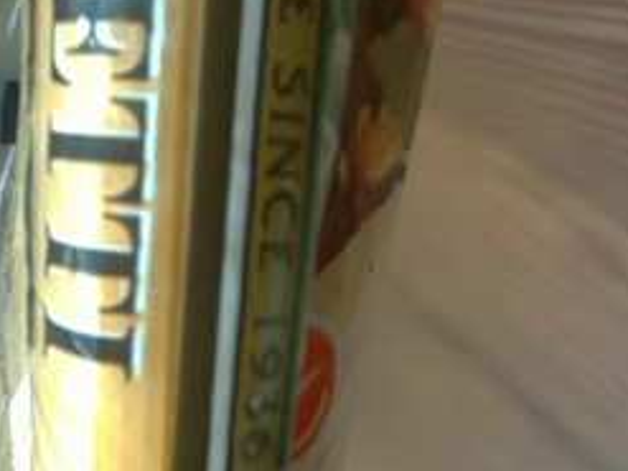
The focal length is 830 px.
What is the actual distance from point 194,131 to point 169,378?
0.017 m

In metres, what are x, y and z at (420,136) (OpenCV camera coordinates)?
(0.051, -0.050, 0.439)

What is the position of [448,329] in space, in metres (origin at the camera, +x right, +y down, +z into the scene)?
(0.059, 0.043, 0.392)

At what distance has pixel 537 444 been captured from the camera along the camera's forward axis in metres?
0.350

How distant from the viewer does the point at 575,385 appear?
1.144 ft

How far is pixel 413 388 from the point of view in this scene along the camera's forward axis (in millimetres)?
393

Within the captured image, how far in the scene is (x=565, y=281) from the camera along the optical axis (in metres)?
0.366

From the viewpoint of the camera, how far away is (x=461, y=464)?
36.7 cm

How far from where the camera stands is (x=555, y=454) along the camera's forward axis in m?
0.343

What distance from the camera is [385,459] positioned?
390 mm

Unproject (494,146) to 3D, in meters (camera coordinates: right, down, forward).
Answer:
(0.081, -0.041, 0.409)

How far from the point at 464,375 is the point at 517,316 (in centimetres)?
3.4

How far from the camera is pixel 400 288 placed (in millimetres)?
416

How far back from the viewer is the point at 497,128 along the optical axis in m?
0.413
